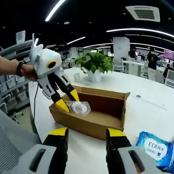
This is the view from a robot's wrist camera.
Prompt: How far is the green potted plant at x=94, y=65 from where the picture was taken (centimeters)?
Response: 66.1

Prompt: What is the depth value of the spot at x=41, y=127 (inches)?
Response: 11.1

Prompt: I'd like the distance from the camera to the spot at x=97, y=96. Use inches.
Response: 13.7

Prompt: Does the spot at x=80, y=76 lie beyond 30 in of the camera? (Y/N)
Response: Y

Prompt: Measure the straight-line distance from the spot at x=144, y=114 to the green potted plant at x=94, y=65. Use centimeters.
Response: 54.3

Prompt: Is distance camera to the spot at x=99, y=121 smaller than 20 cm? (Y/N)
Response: N

